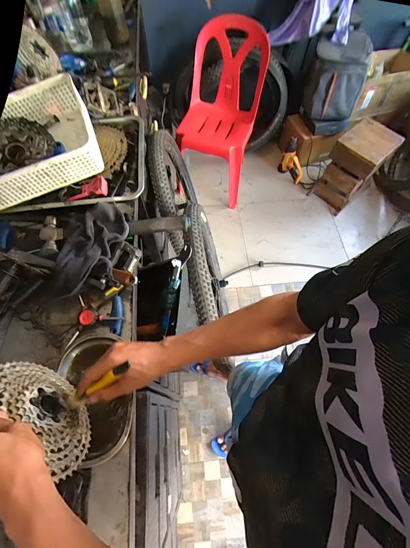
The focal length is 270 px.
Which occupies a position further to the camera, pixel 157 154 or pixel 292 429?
pixel 157 154

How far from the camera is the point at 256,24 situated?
4.067ft

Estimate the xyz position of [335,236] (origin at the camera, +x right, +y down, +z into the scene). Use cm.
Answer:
(78.0, -22.3, 163.6)

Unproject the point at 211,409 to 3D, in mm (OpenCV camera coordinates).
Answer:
(29, 623, 1262)

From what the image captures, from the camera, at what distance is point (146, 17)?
143.1cm

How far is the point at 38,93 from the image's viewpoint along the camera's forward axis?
25.51 inches

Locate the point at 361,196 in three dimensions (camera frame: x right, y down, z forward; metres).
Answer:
(0.980, -0.487, 1.716)

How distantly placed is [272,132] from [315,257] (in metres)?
0.925

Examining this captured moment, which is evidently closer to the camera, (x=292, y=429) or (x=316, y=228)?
(x=292, y=429)

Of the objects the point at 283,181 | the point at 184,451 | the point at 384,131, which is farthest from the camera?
the point at 283,181

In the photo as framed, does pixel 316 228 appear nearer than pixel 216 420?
No

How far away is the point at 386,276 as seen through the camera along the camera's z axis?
0.728 ft

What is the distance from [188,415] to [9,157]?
1160 mm

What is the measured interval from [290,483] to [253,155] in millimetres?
2056

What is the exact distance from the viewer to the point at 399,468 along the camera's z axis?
0.548 ft

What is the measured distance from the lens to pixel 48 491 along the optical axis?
0.283 meters

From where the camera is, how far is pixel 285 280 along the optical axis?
154.0 centimetres

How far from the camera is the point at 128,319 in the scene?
0.597 metres

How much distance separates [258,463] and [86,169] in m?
0.623

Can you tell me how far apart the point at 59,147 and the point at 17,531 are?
652 millimetres

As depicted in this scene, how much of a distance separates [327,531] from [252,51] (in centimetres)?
185.9

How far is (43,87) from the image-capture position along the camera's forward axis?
2.095ft

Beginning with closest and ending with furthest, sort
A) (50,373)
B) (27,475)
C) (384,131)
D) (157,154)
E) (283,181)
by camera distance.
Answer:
(27,475), (50,373), (157,154), (384,131), (283,181)
